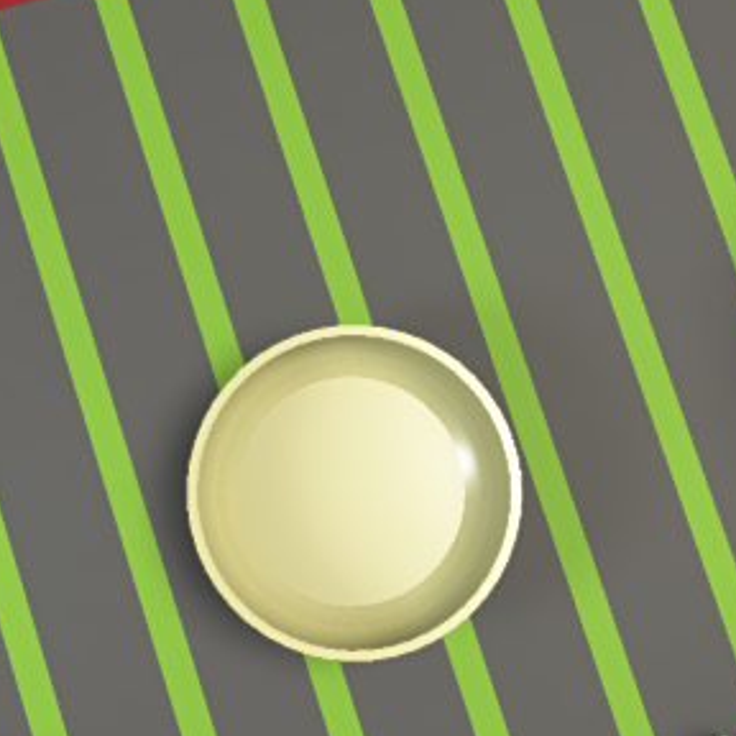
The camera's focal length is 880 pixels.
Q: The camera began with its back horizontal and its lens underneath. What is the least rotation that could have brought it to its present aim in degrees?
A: 9 deg
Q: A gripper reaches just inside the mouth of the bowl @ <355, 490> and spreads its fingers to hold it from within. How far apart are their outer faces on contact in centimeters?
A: 9.7 cm
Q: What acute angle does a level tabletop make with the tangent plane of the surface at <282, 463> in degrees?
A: 0 deg
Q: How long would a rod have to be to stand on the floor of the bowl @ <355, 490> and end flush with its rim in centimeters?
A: 2.0 cm
